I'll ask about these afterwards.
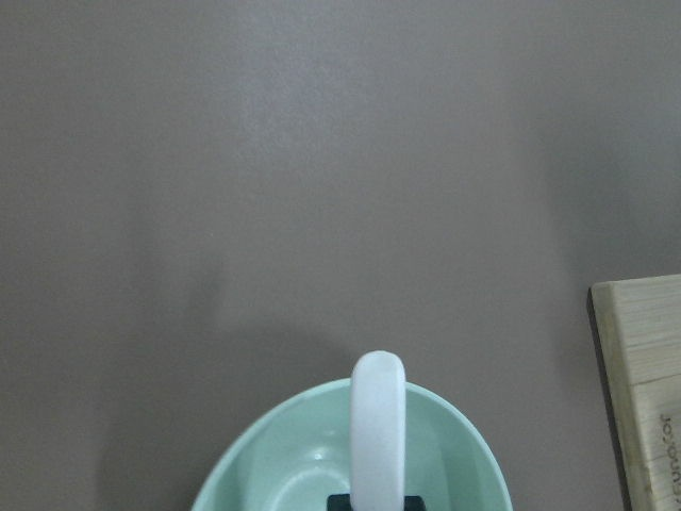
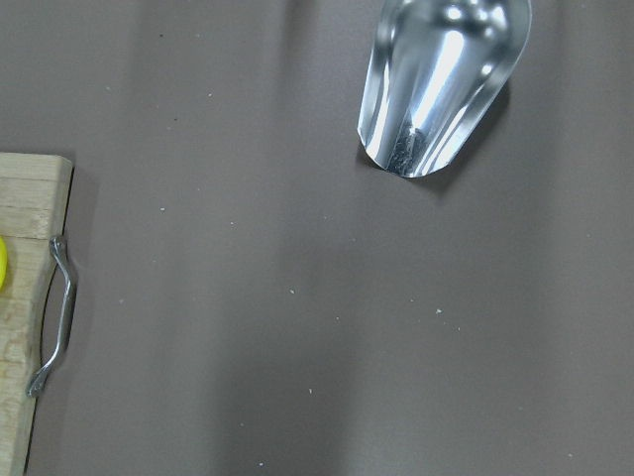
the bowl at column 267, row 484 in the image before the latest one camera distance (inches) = 8.1
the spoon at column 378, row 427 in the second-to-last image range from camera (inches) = 5.4
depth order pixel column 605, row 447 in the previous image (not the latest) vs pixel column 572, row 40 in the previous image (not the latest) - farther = pixel column 572, row 40 in the previous image (not the latest)
